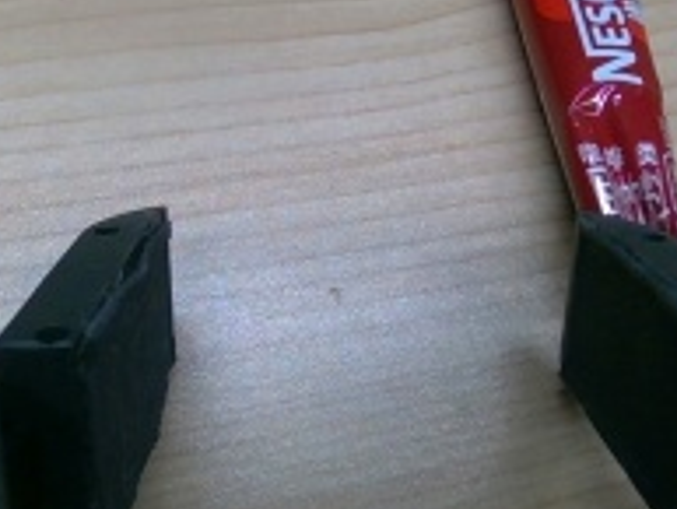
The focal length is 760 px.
Which is further into the scene, the surface at <608, 135> or the surface at <29, 377>?
the surface at <608, 135>
Q: distance between the surface at <271, 26> and the surface at <545, 64>? [cm]
5.0 cm
Depth estimate for the surface at <545, 64>, please. [cm]
13.0 cm
quick q: the surface at <555, 370> farther from cam than the surface at <271, 26>?
no
What's the camera depth reading for the surface at <619, 82>? [cm]
12.3 cm
How far does the camera sit from the surface at <12, 173>? [cm]
12.3 cm
